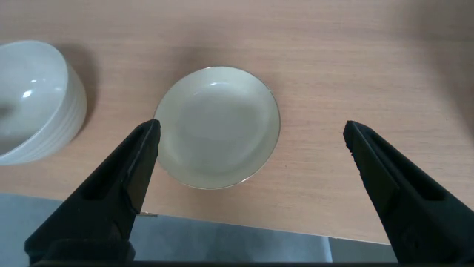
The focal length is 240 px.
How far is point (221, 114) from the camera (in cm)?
31.6
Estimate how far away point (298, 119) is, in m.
0.300
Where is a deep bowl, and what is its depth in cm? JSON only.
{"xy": [33, 96], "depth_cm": 34.8}
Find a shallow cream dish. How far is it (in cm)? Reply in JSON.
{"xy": [218, 127], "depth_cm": 31.2}
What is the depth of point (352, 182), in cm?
26.8
